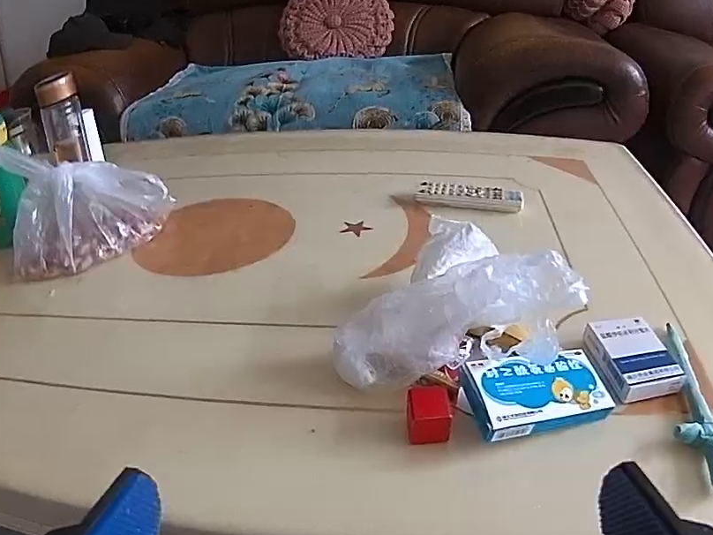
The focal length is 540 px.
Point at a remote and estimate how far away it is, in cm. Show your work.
Pixel: (477, 197)
Endpoints: (416, 191), (522, 201)
Apparent span = sqrt((522 - 416)**2 + (201 - 191)**2) = 106 px
Real span ~ 13.9 cm
Depth = focal length * real span / apparent span = 540 * 13.9 / 106 = 70.8 cm
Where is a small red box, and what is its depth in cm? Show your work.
Pixel: (428, 404)
Endpoints: (429, 385), (429, 442)
Apparent span = 442 - 385 = 57 px
Real span ~ 4.2 cm
Depth = focal length * real span / apparent span = 540 * 4.2 / 57 = 39.8 cm
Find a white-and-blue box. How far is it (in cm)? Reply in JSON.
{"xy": [516, 395], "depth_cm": 38.4}
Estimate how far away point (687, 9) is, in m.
1.515
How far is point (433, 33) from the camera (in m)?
1.602
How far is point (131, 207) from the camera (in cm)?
59.7
